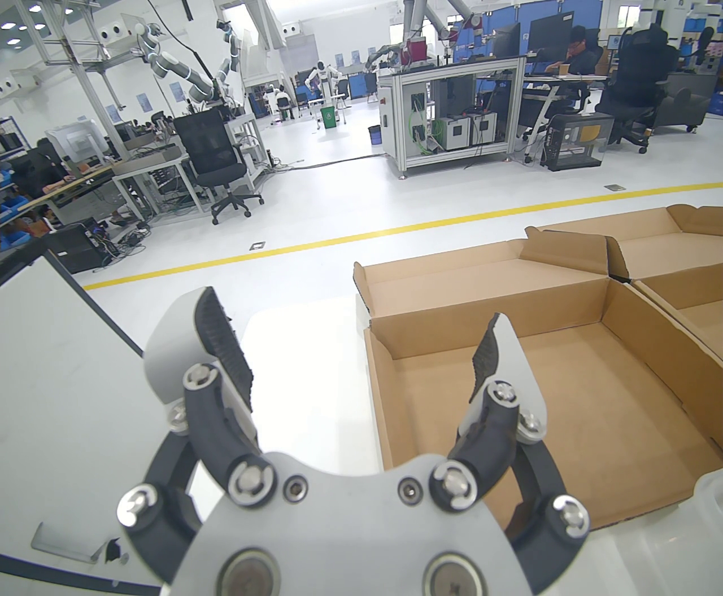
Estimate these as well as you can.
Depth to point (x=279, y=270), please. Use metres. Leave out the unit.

1.97

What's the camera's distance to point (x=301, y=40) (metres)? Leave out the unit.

5.03

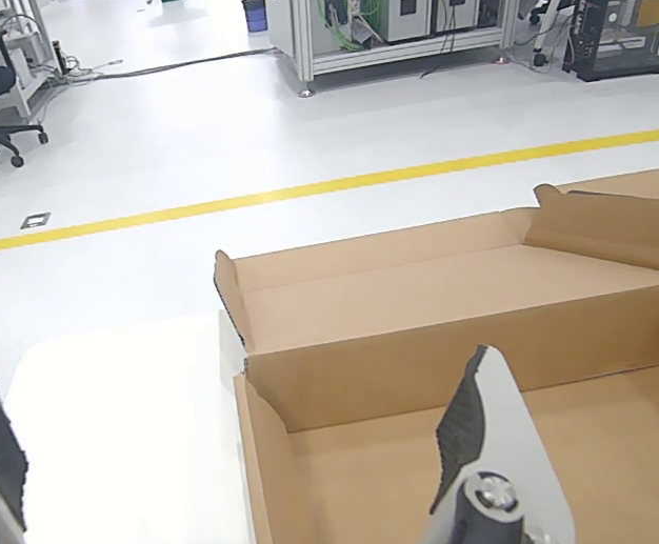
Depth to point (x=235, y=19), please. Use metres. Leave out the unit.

4.86

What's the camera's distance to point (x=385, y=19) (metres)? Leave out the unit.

3.02

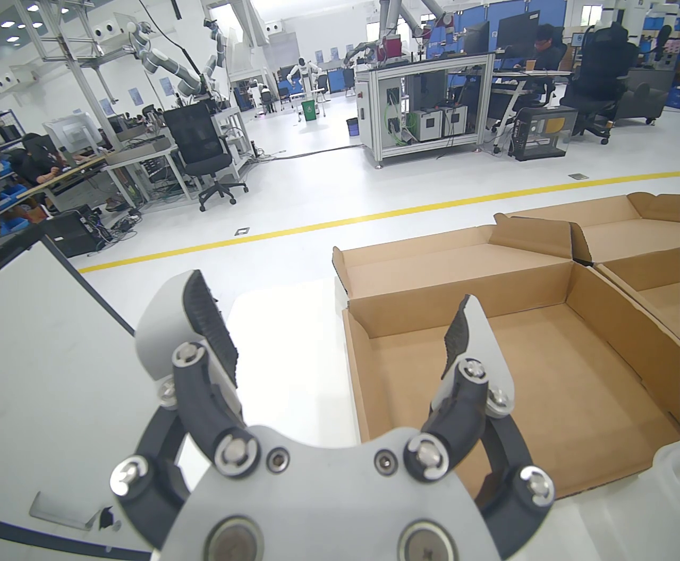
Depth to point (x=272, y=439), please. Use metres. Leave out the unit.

0.06

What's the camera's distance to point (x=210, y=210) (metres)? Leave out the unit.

2.93

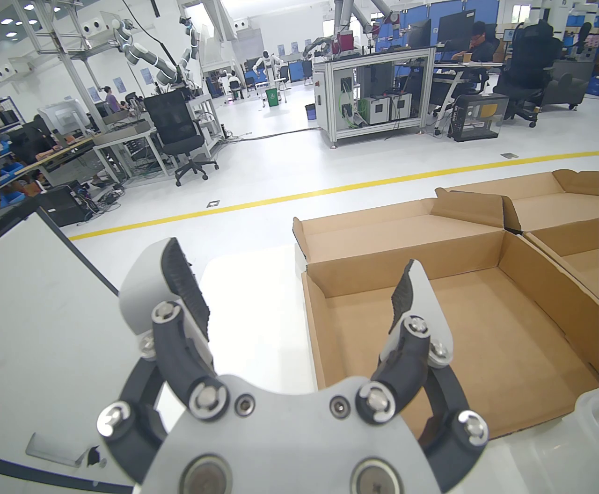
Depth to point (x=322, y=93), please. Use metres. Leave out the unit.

2.68

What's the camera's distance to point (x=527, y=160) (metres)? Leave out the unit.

1.94

